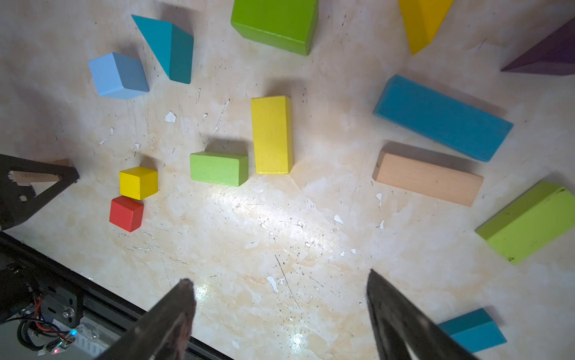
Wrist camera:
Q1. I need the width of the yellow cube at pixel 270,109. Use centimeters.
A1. 3.2 centimeters

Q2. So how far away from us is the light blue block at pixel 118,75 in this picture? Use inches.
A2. 7.2 inches

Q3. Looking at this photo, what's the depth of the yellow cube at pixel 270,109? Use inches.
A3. 6.4 inches

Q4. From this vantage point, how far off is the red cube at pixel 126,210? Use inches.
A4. 9.2 inches

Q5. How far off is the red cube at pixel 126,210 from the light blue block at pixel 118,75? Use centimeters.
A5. 13.6 centimeters

